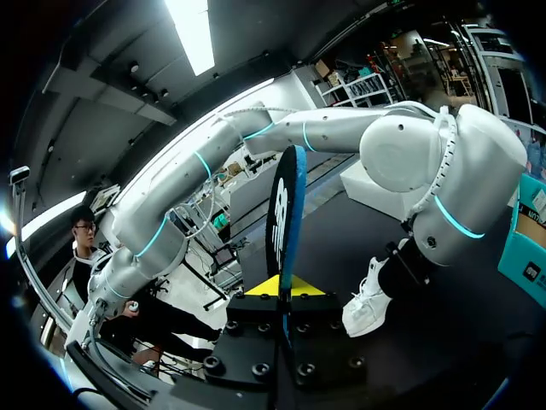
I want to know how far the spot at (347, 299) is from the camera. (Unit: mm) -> In this image, the depth of the spot at (347, 299) is roughly 467 millimetres.
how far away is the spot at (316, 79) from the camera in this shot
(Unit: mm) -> The z-distance from the camera to the spot at (316, 79) is 4058 millimetres.
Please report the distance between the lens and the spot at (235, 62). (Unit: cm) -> The estimated depth of the spot at (235, 62) from the camera is 319.0 centimetres.
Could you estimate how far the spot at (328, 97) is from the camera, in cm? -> The range from the camera to the spot at (328, 97) is 424.4 centimetres.
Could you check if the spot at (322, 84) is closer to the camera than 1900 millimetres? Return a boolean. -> False
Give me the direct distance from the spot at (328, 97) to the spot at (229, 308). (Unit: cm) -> Measured in 3D, the distance from the spot at (328, 97) to the spot at (229, 308) is 541.2 centimetres.
